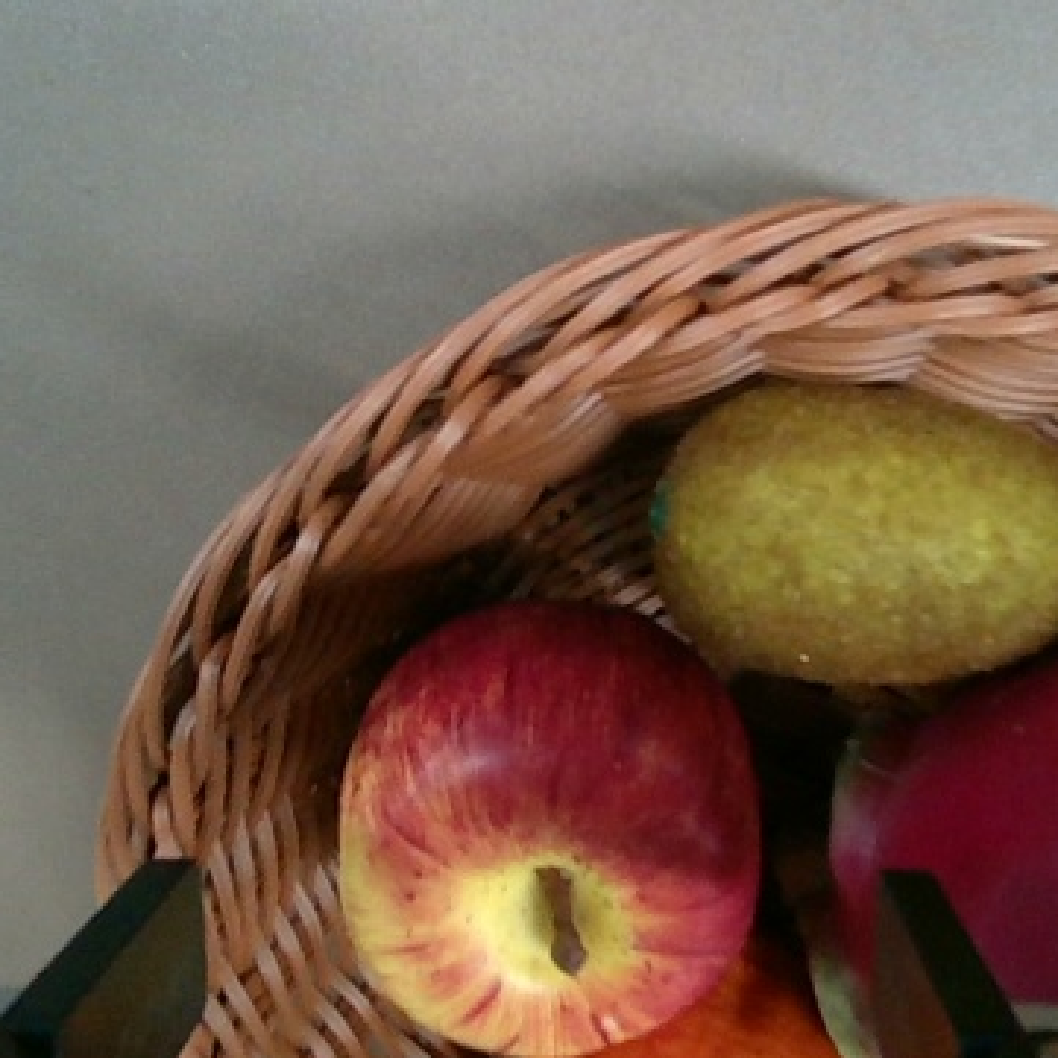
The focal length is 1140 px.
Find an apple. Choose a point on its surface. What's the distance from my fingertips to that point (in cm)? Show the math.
Where the fingertips would meet: pixel (541, 934), depth ≈ 16.4 cm
Apple: pixel (549, 830), depth ≈ 16.2 cm
Ahead = object depth − fingertip depth = 16.2 − 16.4 = -0.2 cm
Right of the fingertips ≈ 0.1 cm
Down from the fingertips ≈ -1.6 cm
Straight-line distance = √(ahead² + right² + down²) = √((-0.2)² + 0.1² + (-1.6)²) = 1.6 cm
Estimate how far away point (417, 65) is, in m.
0.20
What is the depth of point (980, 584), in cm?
15.9
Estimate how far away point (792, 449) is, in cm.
15.9
